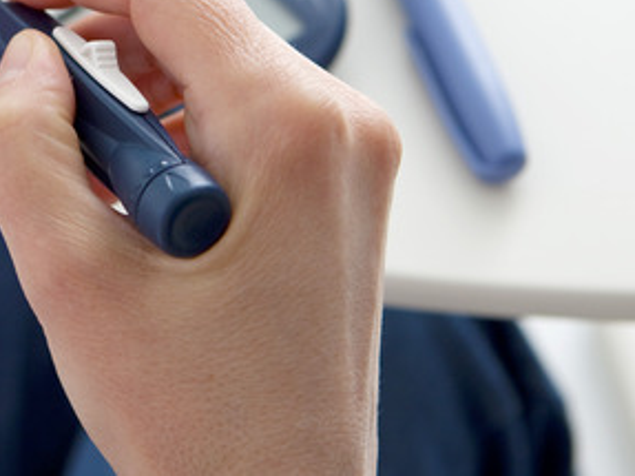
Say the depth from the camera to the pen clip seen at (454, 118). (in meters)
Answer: Roughly 0.609 m.
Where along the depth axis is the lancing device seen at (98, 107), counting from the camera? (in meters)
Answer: Roughly 0.542 m.
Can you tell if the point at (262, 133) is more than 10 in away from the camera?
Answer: Yes.
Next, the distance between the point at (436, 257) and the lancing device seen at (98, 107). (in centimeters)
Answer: Roughly 11.1 cm.
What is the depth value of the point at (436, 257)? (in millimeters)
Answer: Roughly 588 mm.
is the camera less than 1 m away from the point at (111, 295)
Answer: Yes.
